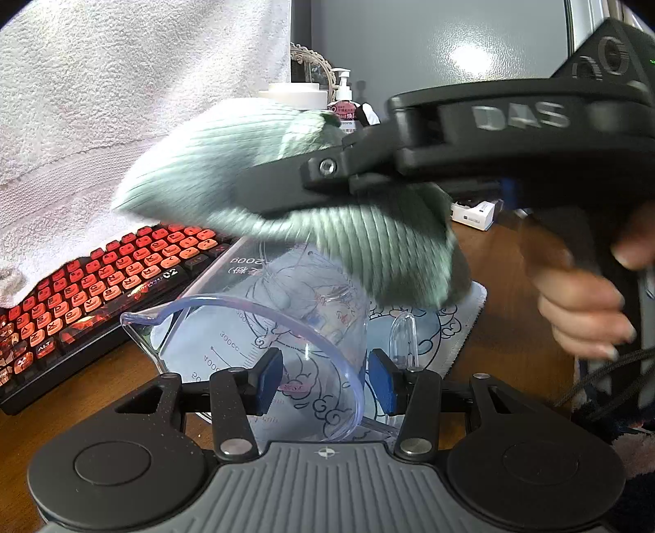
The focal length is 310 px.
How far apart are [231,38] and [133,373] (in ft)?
1.301

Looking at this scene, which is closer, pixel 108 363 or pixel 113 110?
pixel 108 363

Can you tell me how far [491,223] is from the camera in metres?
0.351

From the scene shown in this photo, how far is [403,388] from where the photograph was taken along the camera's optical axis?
0.096 m

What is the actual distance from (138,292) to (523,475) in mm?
233

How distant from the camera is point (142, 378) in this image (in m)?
0.152

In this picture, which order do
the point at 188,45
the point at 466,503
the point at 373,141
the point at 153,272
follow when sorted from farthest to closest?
1. the point at 188,45
2. the point at 153,272
3. the point at 373,141
4. the point at 466,503

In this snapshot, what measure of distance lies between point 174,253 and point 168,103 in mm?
188

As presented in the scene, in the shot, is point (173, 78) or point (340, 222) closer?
point (340, 222)

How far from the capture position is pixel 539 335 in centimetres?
19.0

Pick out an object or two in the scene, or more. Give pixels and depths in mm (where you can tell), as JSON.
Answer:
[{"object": "pump bottle", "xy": [344, 98], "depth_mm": 426}, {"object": "small white box", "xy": [475, 213], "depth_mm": 333}, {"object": "grey wall", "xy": [430, 49], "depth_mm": 367}, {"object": "pale printed mat", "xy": [458, 328], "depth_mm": 195}, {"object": "clear measuring container", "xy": [262, 328]}]

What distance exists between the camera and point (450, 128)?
7.2cm

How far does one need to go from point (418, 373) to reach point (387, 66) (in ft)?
1.703

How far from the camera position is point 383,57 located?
0.417 m

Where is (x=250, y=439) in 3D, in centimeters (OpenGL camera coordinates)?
(-1.8, -3.6, -6.1)

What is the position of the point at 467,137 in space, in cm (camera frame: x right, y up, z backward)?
(3.7, 3.9, -7.0)

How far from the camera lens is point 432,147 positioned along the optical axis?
0.077m

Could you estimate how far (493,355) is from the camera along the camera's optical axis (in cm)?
17.7
